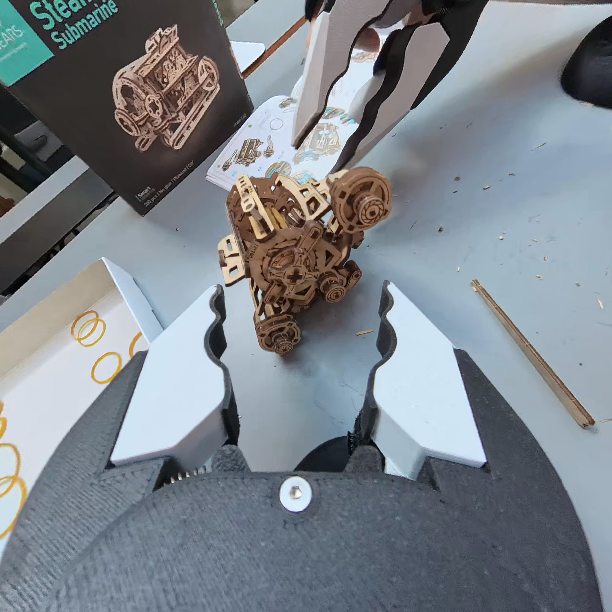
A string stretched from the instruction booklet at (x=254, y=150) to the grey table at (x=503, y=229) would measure 25.5 centimetres.
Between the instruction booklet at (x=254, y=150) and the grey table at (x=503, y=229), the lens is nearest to the grey table.
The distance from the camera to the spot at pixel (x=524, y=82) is 25.9 centimetres.
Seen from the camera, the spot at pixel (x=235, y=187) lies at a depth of 15.4 centimetres.
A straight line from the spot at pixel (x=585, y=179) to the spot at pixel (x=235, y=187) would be 25.3 centimetres long.
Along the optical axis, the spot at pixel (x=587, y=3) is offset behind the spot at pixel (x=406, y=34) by 7.7 centimetres.
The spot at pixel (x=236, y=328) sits 21.5 centimetres from the camera.
